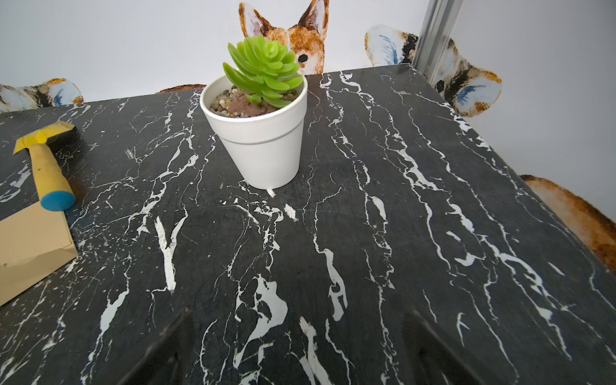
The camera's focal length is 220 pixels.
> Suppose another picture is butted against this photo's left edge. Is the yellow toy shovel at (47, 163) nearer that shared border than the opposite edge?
yes
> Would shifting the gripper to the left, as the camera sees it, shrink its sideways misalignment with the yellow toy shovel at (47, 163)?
yes
